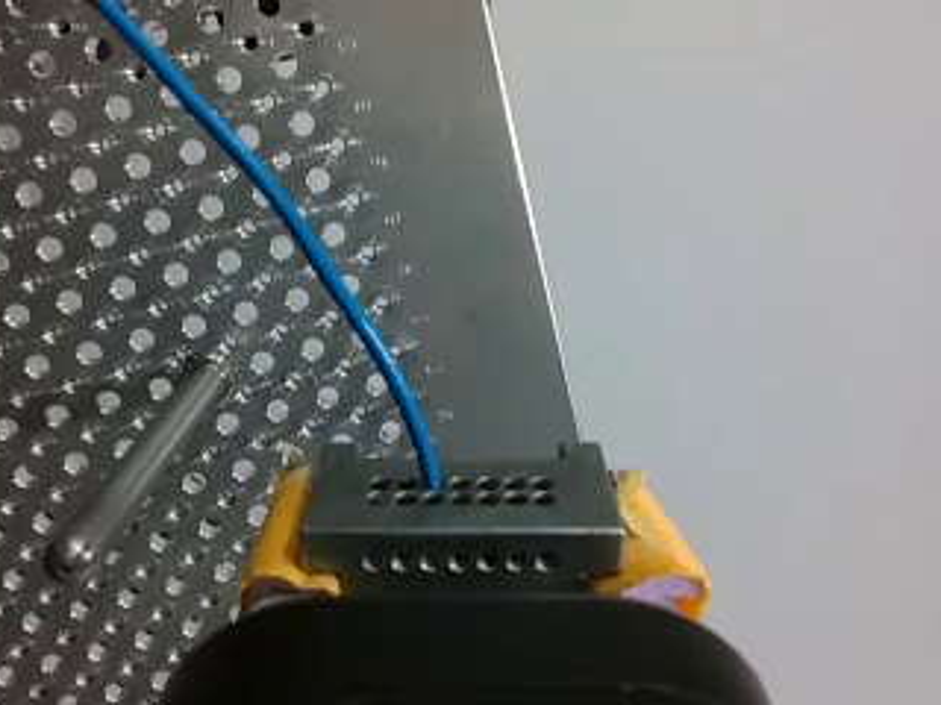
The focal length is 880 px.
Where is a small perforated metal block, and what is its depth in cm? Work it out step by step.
Location: (516, 530)
Endpoints: (303, 521), (618, 517)
Apparent size = √((618 − 303)² + (521 − 517)²) = 315 px
Physical size ≈ 4.0 cm
Depth = focal length × physical size / apparent size = 880 × 4.0 / 315 = 11.2 cm
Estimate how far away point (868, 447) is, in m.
0.369
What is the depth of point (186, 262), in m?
0.327
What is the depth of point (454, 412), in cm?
34.9
